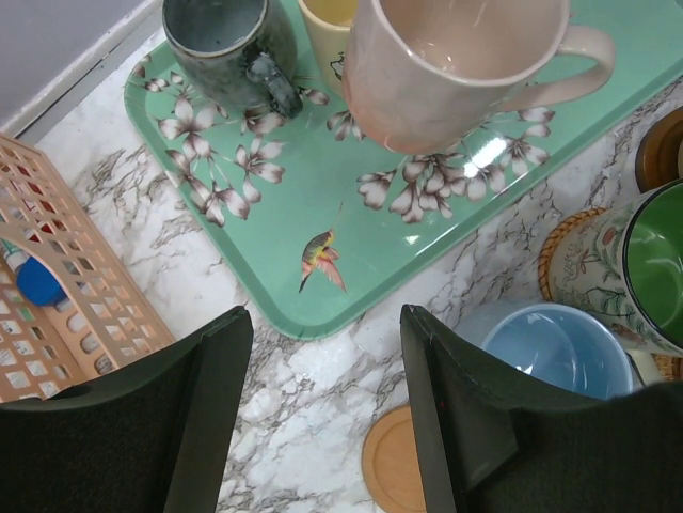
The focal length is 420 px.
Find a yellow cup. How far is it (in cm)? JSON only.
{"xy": [331, 40], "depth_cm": 28.9}
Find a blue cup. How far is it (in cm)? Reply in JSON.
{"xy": [560, 346], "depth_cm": 31.9}
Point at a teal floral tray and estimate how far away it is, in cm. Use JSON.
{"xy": [323, 219], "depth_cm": 36.0}
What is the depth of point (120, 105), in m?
0.401
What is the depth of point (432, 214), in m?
0.351
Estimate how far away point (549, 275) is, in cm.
32.9
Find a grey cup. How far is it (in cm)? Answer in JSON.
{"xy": [233, 47], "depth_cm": 29.2}
